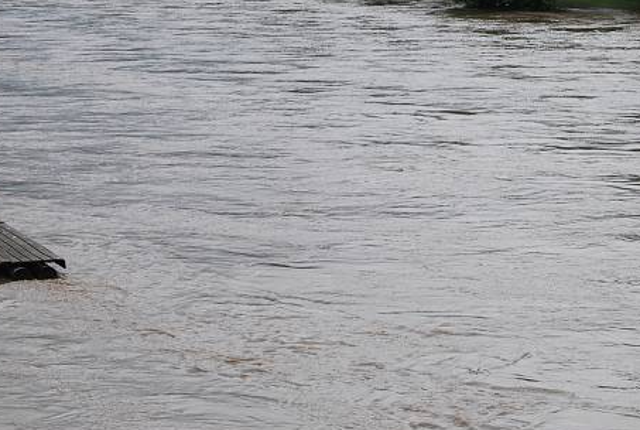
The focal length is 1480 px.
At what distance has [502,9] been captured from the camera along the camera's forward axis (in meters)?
57.8

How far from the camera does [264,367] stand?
9.12m

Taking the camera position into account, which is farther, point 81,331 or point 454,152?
point 454,152

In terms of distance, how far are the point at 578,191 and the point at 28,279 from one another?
6478 mm

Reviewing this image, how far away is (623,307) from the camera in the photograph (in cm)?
1050

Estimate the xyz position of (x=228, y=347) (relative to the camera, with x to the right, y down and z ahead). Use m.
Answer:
(-0.59, 0.85, 9.57)

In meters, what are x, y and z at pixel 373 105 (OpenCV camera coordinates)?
(0.88, -1.80, 24.22)

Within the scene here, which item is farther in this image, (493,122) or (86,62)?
(86,62)

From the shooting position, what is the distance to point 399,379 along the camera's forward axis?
884 cm

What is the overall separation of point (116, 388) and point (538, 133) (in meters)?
12.7

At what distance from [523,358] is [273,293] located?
2.38 m

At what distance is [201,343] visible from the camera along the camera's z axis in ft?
31.7

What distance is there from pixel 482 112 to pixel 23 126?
7.06 meters

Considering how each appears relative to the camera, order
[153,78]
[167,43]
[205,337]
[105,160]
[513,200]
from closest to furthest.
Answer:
1. [205,337]
2. [513,200]
3. [105,160]
4. [153,78]
5. [167,43]

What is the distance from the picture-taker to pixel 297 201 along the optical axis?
14926 millimetres

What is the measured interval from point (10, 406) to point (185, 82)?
20.2m

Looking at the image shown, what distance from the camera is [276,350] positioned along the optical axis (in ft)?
31.2

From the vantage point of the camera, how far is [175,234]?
13.2 m

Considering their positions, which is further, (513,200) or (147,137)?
(147,137)

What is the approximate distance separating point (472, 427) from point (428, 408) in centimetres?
39

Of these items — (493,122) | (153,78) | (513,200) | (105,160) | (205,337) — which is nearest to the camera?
(205,337)

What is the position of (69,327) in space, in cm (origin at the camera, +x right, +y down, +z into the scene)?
(-169, 76, 1003)

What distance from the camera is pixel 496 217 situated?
45.9 ft
